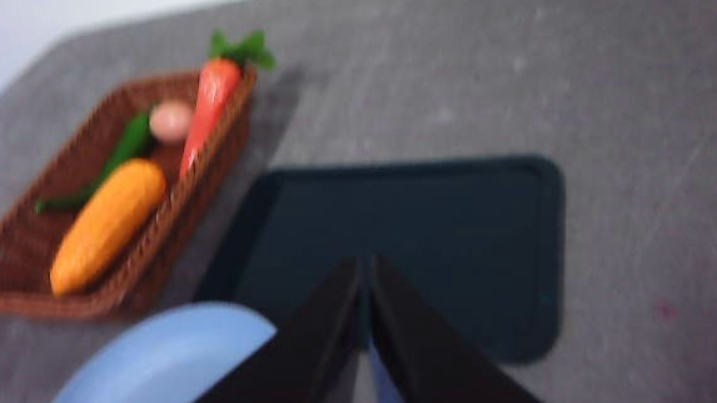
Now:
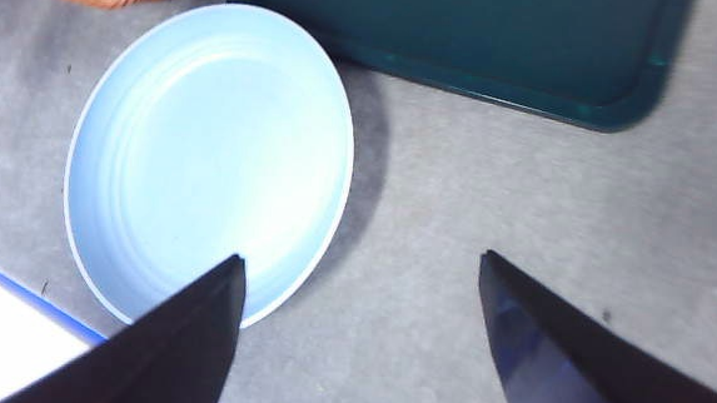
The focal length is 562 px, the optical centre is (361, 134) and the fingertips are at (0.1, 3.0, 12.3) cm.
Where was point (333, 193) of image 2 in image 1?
out of view
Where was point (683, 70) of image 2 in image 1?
[569, 305]
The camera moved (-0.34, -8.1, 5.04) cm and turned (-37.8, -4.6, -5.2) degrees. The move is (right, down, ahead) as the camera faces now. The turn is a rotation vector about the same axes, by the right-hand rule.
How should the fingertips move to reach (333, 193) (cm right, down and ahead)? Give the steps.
In image 1: out of view, so can't triangulate
Depth: about 31.5 cm
Right of the camera = (x - centre x) * depth / focal length = (333 - 361) * 31.5 / 562 = -1.6 cm
Down from the camera = (y - centre y) * depth / focal length = (193 - 134) * 31.5 / 562 = 3.3 cm
Offset = (right, down, depth) - fingertips = (-1.6, 3.3, 31.5) - (0.1, 3.0, 12.3) = (-1.7, 0.3, 19.2) cm
Would closing now pinch that exact spot? no
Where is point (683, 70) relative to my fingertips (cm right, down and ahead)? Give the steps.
In image 1: (569, 305)
Lens distortion: small
With the camera's turn undone = (569, 305) rotated by (37.8, 4.6, 5.2) degrees = (627, -59)
Parallax in y = -59 - 70 = -129 px
Pixels from centre = -59 - 134 = -193 px
Depth = (focal length * move down - pixels from centre * move ahead) / parallax = (562 * (-8.1) - (-193) * 5.04) / (-129) = (-4552.2 - (-972.72)) / (-129) = -3579.48 / (-129) = 27.7 cm
Right of the camera = (x - centre x) * depth / focal length = (683 - 361) * 27.7 / 562 = 15.9 cm
Down from the camera = (y - centre y) * depth / focal length = (70 - 134) * 27.7 / 562 = -3.2 cm
Offset = (right, down, depth) - fingertips = (15.9, -3.2, 27.7) - (0.1, 3.0, 12.3) = (15.8, -6.2, 15.4) cm
Would closing now pinch that exact spot? no
